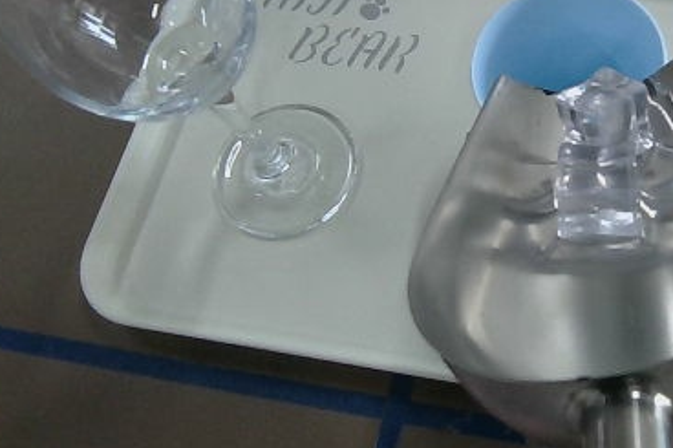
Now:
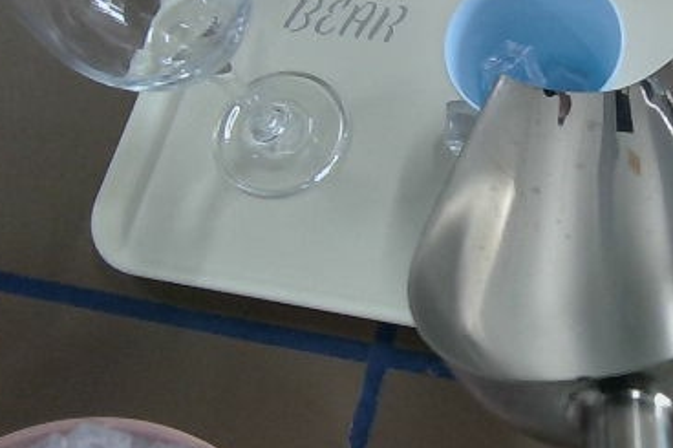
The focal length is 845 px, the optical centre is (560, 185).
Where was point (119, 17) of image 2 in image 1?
[111, 41]
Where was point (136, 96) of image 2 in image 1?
[130, 128]
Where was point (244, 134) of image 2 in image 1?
[246, 171]
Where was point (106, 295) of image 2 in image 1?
[96, 348]
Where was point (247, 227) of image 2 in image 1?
[250, 272]
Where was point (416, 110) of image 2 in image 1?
[430, 144]
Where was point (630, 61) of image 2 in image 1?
hidden
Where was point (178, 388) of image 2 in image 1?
out of view
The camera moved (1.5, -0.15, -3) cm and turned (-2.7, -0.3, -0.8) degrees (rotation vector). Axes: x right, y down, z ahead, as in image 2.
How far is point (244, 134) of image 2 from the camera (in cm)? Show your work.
Same point in image 1: (246, 171)
Lens distortion: small
Without the rotation = (246, 171) rotated by (2.7, 0.3, 0.8) degrees = (251, 127)
Shift in x = 251 - 244 = 7 px, too small to triangulate
Depth ≈ 44.7 cm
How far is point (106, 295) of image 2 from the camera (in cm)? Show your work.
Same point in image 1: (96, 348)
Lens distortion: small
Without the rotation = (96, 348) rotated by (2.7, 0.3, 0.8) degrees = (103, 300)
Shift in y = 300 - 295 = 5 px, too small to triangulate
Depth ≈ 42.5 cm
